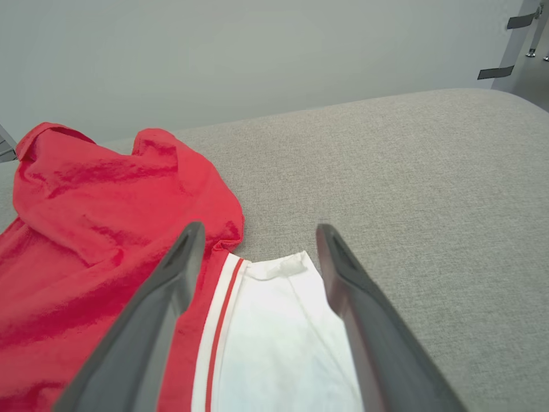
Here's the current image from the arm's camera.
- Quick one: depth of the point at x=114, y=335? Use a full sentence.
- The distance from the camera to the point at x=114, y=335 comes out to 5.9 centimetres.
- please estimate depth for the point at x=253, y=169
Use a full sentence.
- Along the camera's viewing axis, the point at x=253, y=169 is 31.9 centimetres out.
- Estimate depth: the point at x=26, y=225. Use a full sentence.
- From the lens, the point at x=26, y=225 is about 26.6 centimetres away.
